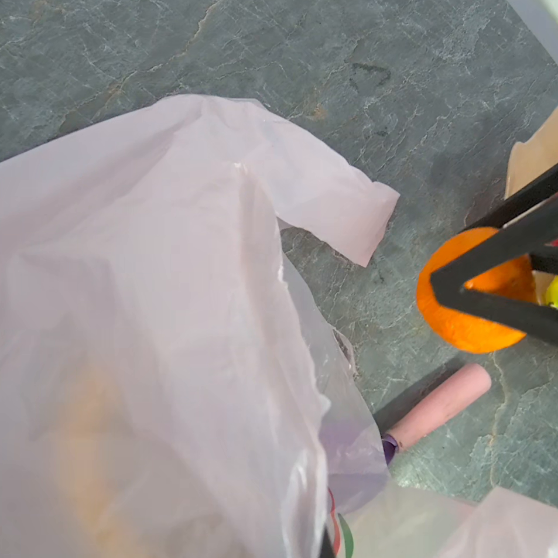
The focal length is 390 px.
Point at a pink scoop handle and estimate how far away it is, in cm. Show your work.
Pixel: (468, 381)
Endpoints: (394, 439), (485, 371)
Span in pixels = √((485 - 394)² + (439 - 371)²) = 114 px
True span ≈ 9.3 cm
Distance = focal length × true span / span in pixels = 390 × 9.3 / 114 = 31.8 cm
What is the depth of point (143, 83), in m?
0.34
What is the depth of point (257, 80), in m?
0.36
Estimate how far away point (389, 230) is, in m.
0.36
